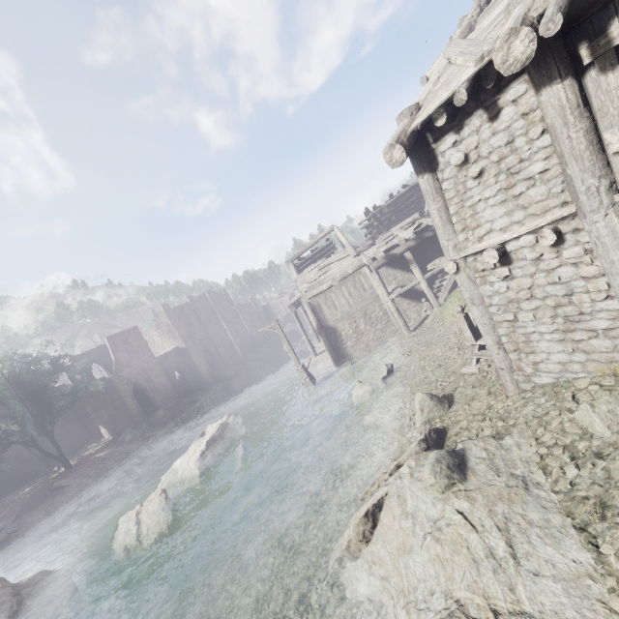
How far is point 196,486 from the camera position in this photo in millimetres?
16406

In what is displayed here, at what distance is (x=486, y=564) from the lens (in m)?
4.37

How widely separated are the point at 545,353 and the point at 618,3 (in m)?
5.60

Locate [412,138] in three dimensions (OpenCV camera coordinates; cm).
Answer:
(218, -361, 654)

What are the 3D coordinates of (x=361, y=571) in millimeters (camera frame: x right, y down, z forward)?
(1025, 5184, 6133)

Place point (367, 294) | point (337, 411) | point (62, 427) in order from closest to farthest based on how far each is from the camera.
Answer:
point (337, 411)
point (367, 294)
point (62, 427)

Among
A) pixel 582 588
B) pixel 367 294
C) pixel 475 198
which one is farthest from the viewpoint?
pixel 367 294

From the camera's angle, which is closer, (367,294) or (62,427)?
(367,294)

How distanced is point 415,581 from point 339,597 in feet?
7.13

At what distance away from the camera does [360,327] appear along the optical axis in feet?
72.2

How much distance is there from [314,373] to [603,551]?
64.7 feet

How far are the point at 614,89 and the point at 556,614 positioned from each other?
683 centimetres

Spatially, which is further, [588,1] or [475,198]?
[475,198]

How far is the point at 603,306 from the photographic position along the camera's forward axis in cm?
538

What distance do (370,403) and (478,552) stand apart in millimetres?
9303

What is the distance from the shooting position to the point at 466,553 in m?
4.61

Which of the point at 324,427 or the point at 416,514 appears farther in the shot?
the point at 324,427

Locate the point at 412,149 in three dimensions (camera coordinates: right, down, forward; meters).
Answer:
(2.23, -3.46, 6.69)

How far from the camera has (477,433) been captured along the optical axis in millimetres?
7320

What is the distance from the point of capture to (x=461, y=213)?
22.2 ft

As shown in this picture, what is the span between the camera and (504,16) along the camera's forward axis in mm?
5246

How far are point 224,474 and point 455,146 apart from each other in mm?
17042

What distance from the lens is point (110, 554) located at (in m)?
14.6
